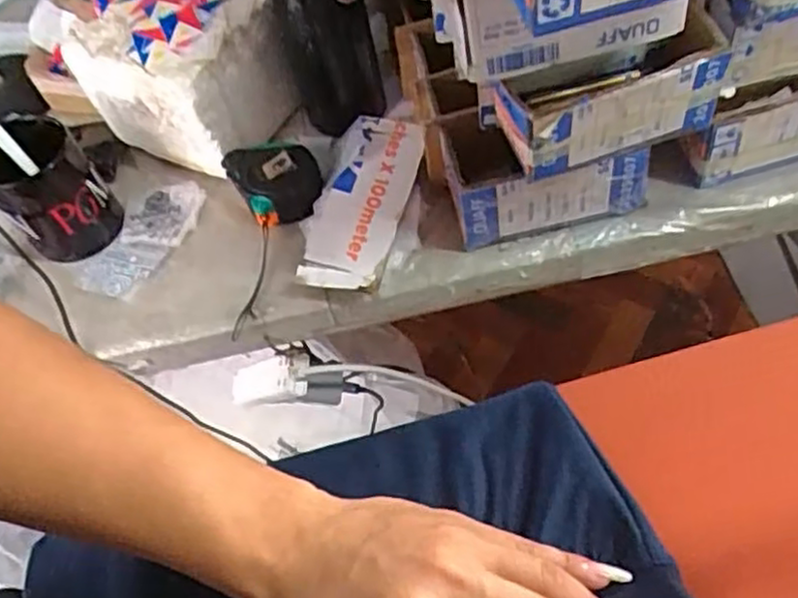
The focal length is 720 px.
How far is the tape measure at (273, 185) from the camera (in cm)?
64.3
